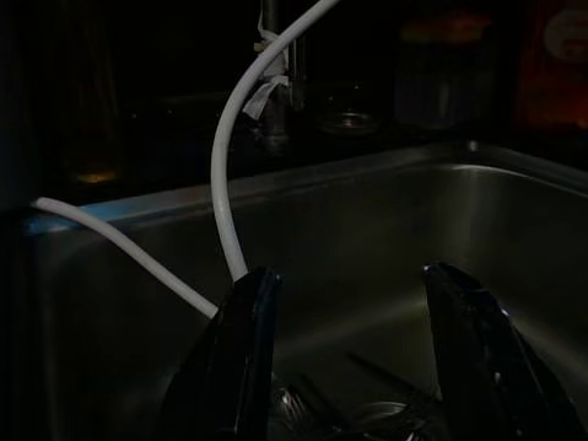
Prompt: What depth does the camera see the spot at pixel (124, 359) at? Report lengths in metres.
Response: approximately 0.462m

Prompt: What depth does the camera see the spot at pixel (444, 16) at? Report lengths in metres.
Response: approximately 0.598m

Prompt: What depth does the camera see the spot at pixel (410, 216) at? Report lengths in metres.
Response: approximately 0.612m

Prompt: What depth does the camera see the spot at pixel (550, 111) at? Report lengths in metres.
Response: approximately 0.610m

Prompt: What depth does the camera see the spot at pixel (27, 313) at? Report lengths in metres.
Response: approximately 0.306m

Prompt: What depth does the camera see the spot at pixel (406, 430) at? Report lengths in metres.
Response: approximately 0.491m

